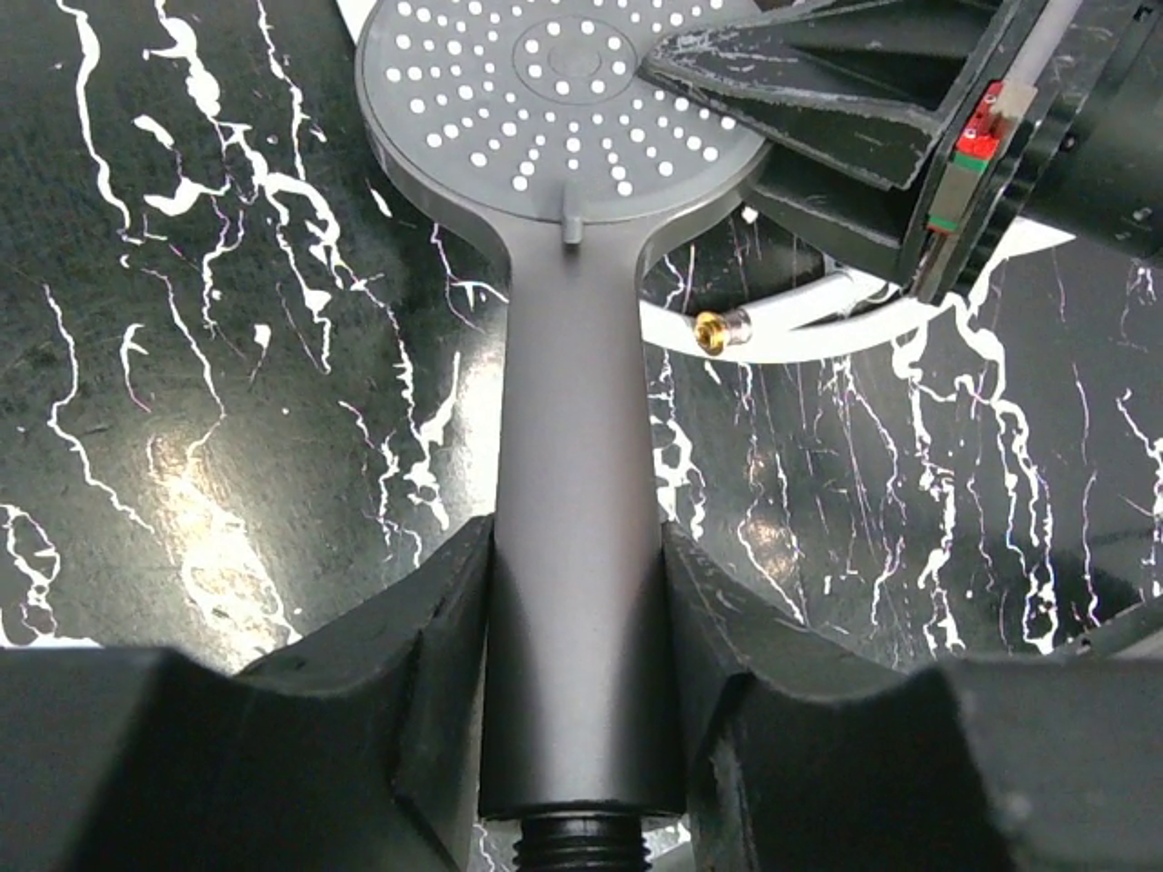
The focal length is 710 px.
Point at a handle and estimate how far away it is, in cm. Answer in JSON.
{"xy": [578, 685], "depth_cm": 11.0}
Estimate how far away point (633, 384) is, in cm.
14.9
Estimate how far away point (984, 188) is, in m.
0.16
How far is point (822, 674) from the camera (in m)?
0.07
